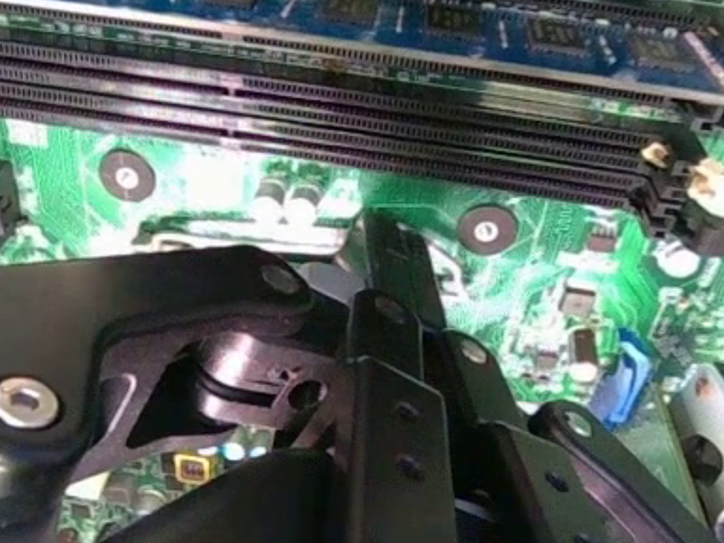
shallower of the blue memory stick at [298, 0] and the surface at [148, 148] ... The blue memory stick at [298, 0].
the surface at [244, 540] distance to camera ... 72 mm.
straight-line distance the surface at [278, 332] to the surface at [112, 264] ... 26 mm.
